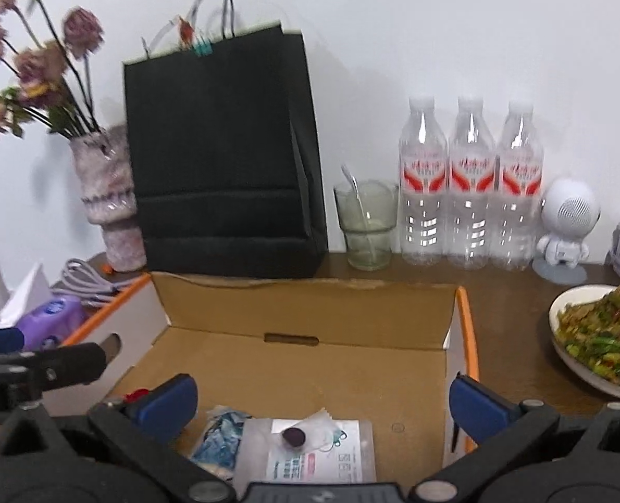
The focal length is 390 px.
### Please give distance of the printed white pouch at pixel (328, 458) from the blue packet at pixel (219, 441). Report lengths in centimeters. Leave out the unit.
9.2

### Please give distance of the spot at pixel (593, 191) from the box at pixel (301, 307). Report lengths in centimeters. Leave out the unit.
44.6

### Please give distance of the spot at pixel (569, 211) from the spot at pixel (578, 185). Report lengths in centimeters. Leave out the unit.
4.1

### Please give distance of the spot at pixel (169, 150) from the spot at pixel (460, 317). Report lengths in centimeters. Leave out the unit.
41.5

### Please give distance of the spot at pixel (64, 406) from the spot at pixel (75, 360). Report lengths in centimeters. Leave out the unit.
17.5

